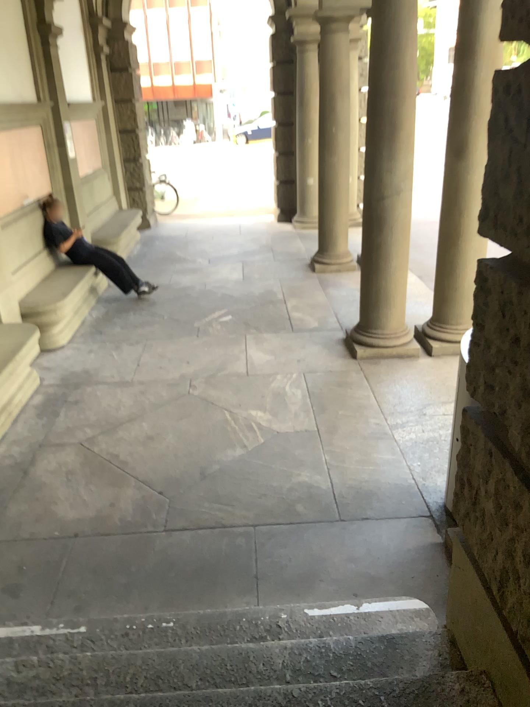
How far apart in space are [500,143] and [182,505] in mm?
2655

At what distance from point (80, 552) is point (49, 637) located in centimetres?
77

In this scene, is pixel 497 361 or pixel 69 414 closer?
pixel 497 361

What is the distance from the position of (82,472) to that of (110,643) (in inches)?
64.2

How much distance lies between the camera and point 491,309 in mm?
1731

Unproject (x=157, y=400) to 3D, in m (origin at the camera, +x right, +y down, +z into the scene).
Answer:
(-0.85, 0.43, 4.69)

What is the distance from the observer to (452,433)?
3279 mm

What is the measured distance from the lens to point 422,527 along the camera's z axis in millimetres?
3203

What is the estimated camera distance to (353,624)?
241 centimetres

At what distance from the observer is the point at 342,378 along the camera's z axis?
491cm

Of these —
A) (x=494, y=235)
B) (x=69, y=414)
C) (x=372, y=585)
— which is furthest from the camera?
(x=69, y=414)

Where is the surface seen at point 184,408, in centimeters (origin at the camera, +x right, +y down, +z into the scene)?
(-61, 49, 455)

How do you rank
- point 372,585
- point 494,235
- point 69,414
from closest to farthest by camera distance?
point 494,235 < point 372,585 < point 69,414

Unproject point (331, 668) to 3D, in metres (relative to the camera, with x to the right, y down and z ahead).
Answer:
(0.24, 1.14, 2.09)

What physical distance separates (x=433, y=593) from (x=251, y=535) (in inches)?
38.6

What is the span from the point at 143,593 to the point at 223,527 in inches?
23.5

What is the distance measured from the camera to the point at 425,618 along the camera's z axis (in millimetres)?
2463

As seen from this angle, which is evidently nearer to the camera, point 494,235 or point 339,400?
point 494,235

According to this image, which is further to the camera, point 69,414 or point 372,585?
point 69,414

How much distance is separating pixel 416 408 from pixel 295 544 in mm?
1718

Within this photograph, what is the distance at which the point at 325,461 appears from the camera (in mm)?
3842

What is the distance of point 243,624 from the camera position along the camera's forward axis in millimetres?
2449

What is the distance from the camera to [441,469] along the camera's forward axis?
3.69 meters
